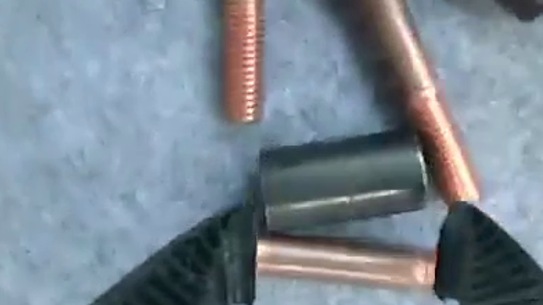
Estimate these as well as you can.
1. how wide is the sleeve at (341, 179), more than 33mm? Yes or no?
No
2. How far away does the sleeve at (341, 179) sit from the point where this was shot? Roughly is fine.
131mm
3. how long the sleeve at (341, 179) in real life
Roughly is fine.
35mm
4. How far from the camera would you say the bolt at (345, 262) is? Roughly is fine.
138mm
